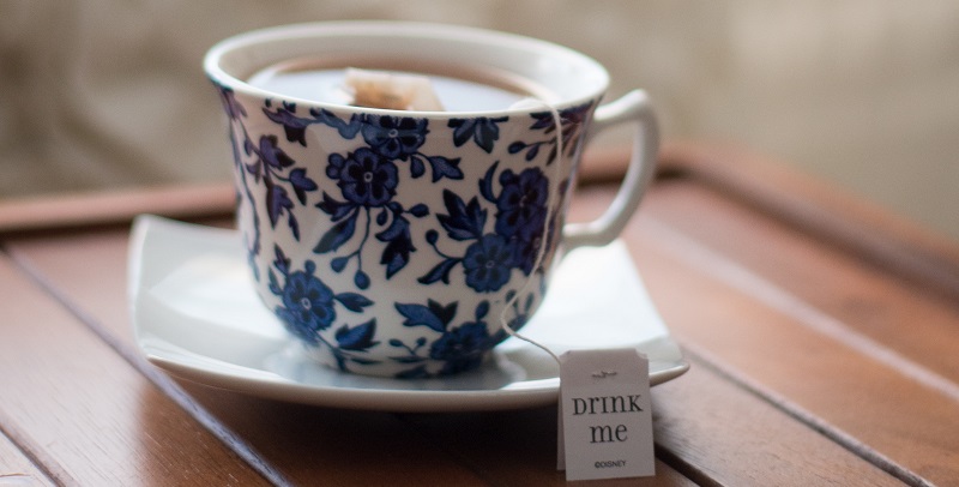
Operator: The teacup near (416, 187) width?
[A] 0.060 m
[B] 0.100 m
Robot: [B] 0.100 m
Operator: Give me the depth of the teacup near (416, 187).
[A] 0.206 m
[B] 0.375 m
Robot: [B] 0.375 m
